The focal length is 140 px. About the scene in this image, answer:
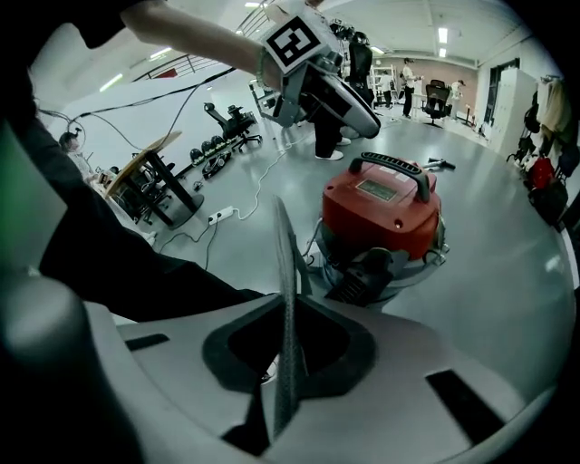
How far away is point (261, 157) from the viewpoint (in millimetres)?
1722

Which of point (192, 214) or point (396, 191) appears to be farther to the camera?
point (192, 214)

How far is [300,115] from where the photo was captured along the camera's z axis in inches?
7.11

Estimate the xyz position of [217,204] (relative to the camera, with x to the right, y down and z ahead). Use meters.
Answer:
(-0.706, -0.230, 1.235)

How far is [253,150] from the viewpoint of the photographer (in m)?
2.064

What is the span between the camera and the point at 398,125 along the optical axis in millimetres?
1513

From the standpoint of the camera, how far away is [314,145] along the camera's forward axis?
152.2cm

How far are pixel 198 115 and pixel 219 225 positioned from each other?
12.291ft

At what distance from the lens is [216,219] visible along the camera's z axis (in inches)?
40.05

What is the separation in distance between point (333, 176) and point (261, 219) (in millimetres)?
636

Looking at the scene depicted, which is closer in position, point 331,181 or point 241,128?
point 331,181

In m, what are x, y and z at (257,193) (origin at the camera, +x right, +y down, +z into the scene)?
(-0.281, -0.296, 1.139)

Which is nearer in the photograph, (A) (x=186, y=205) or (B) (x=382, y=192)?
(B) (x=382, y=192)

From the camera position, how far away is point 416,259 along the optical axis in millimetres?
180

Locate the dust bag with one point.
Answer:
(286, 271)

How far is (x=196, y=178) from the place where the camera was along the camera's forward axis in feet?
7.033

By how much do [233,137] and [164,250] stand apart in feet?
7.440

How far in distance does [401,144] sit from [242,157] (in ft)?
7.147
